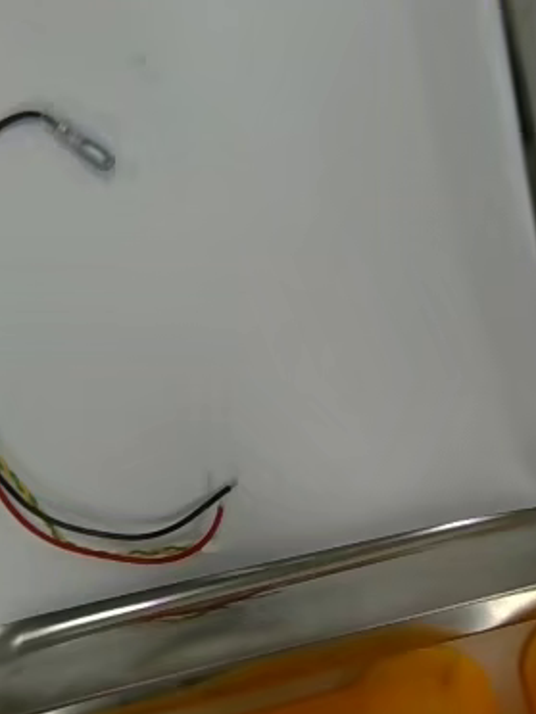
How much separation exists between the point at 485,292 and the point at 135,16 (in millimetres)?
125

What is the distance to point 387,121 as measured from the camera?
21.2 cm

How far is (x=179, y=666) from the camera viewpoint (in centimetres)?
23.4

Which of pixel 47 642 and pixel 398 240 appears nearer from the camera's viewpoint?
pixel 398 240

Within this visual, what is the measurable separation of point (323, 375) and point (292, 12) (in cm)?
10.2

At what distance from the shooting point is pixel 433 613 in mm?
220

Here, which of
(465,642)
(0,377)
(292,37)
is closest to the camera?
(292,37)

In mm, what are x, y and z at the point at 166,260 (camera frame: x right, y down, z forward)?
(-29, -28, 225)

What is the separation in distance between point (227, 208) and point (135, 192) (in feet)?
0.087

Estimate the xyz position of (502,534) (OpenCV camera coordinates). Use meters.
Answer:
(0.074, 0.056, 0.234)

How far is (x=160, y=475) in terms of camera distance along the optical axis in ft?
0.795

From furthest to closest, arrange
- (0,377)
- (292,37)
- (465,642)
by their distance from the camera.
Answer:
1. (465,642)
2. (0,377)
3. (292,37)

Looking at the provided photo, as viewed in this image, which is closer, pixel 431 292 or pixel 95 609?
pixel 431 292

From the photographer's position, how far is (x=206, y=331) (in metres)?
0.230

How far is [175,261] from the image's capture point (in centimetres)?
22.5

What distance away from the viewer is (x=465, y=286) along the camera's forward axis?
0.224 meters

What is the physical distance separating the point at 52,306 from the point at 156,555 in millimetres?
87

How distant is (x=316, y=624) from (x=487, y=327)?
0.344 ft

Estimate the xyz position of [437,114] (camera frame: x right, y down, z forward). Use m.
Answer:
(0.047, -0.068, 0.211)

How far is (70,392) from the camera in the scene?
0.236 meters

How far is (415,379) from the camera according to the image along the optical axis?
232 mm

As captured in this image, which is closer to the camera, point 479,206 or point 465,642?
point 479,206

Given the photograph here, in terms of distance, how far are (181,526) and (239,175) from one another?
112 mm
